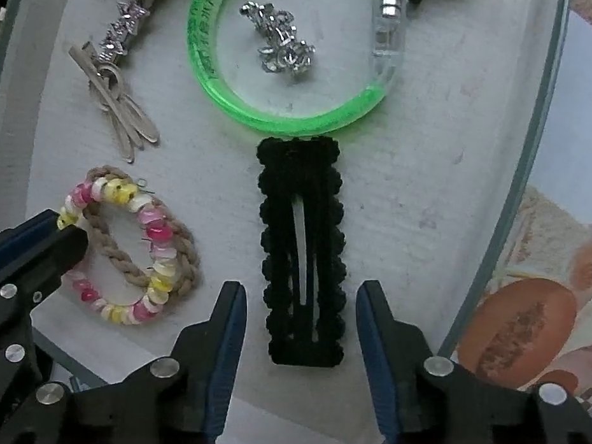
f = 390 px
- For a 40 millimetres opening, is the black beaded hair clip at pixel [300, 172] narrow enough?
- Yes.
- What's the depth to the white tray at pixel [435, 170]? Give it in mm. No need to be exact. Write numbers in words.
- One hundred twenty-three millimetres.
